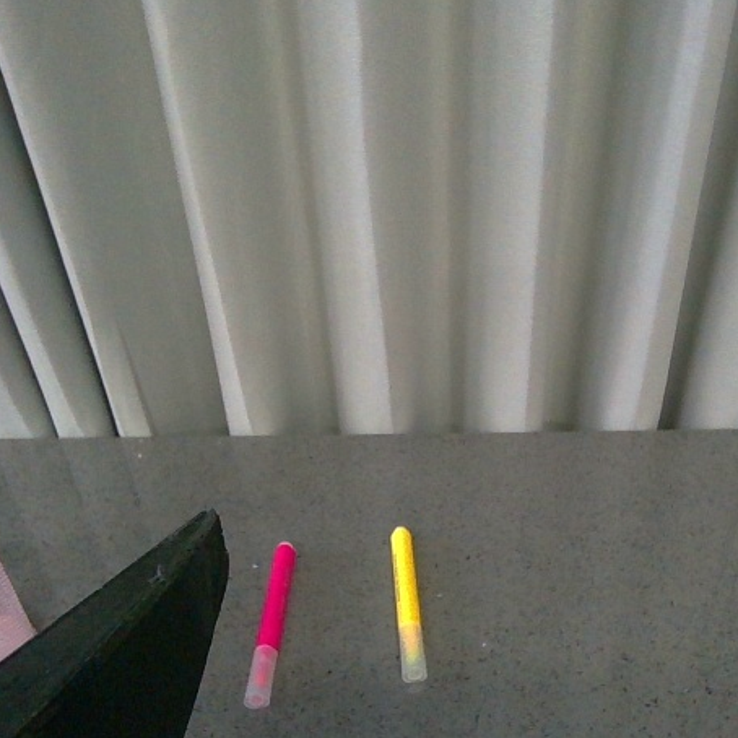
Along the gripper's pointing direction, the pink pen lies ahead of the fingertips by 21 centimeters.
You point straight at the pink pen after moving 11 centimeters to the left and 29 centimeters down.
